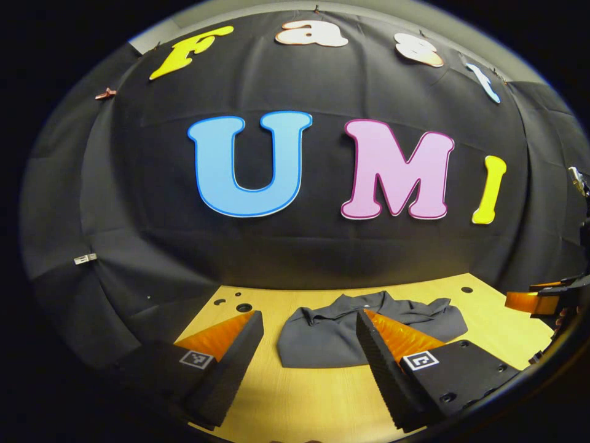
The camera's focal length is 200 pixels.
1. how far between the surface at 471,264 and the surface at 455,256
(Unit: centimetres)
15.2 centimetres
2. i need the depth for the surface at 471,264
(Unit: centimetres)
55.4 centimetres
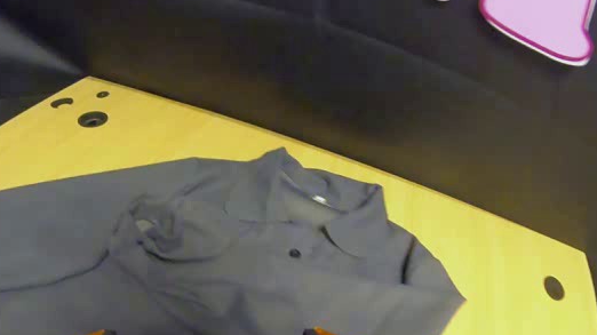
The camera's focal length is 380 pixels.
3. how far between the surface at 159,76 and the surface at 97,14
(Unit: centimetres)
17.0 centimetres
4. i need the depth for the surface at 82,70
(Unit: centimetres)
65.1 centimetres
